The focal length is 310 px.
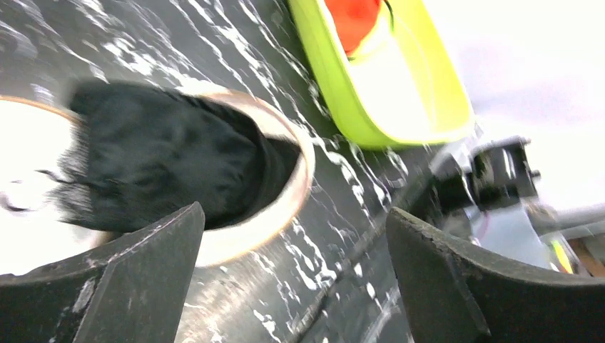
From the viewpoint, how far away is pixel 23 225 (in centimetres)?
22.8

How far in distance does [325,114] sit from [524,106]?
1.510 feet

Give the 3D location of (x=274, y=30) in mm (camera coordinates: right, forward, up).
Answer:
(-33, 442, 207)

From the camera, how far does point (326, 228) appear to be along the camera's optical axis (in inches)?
14.86

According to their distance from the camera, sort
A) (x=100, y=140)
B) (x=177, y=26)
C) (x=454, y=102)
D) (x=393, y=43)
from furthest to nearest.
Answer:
1. (x=393, y=43)
2. (x=454, y=102)
3. (x=177, y=26)
4. (x=100, y=140)

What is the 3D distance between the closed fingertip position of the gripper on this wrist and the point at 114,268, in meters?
0.084

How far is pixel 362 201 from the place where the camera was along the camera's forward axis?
1.395ft

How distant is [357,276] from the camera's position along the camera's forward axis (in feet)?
1.244

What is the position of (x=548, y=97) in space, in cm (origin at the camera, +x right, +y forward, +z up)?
(48.6, 58.7, 14.8)

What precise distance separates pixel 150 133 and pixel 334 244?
0.239 m

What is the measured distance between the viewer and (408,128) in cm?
53.7

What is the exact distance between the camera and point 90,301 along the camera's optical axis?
0.228ft

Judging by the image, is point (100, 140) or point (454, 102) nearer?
point (100, 140)

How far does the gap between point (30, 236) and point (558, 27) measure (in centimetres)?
78.1

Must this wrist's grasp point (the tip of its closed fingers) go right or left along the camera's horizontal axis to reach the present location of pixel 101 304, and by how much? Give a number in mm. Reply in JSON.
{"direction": "left", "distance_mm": 45}

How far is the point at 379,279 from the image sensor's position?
0.397m

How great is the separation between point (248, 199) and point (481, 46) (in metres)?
0.611

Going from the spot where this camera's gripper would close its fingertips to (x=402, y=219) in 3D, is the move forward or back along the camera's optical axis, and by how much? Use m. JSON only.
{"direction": "back", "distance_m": 0.024}

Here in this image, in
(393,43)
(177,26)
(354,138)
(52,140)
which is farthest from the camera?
(393,43)

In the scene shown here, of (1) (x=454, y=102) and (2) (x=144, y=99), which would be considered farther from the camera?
(1) (x=454, y=102)

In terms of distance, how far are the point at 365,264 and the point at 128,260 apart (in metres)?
0.347

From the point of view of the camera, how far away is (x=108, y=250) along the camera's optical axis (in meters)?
0.090

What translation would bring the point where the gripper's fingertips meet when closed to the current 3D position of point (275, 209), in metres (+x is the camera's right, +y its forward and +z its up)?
(-0.016, 0.098, -0.009)

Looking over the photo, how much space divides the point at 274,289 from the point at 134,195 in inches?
6.75

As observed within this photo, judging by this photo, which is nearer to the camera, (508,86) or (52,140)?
(52,140)

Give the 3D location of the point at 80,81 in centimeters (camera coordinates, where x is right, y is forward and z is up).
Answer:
(-20.1, 28.2, 8.6)

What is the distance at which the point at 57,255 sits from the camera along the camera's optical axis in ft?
0.762
